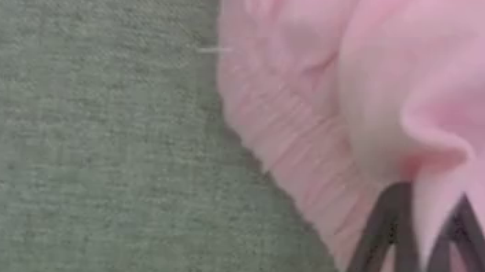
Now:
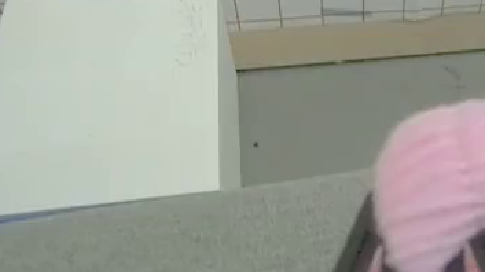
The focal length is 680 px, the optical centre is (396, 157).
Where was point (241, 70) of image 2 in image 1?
out of view
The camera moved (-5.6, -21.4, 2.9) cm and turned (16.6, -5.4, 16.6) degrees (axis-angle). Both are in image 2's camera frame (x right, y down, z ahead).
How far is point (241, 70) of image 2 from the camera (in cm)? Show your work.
Match in image 1: out of view, so can't triangulate
Depth ≈ 76.7 cm
